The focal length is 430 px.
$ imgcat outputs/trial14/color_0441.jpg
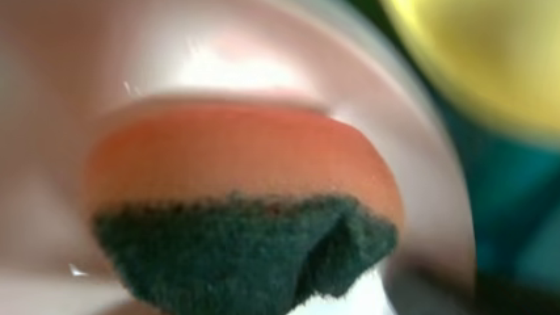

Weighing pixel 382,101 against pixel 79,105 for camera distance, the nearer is pixel 79,105.
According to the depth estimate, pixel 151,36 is seven centimetres from the camera.
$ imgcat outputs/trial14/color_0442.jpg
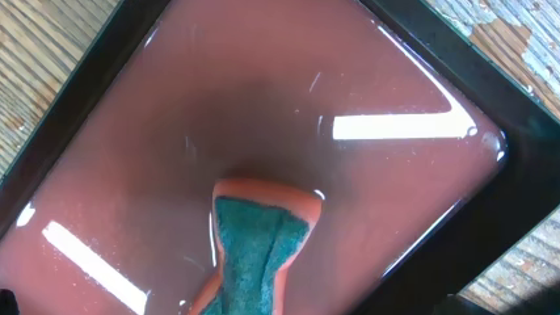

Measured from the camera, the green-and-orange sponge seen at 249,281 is twenty centimetres away.
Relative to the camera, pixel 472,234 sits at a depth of twenty-one centimetres.
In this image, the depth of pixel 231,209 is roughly nineteen centimetres.
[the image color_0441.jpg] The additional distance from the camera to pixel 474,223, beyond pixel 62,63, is seven centimetres.
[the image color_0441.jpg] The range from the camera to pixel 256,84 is eight centimetres.
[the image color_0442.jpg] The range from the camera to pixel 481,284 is twenty-four centimetres.
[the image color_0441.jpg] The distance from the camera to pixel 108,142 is seven centimetres.
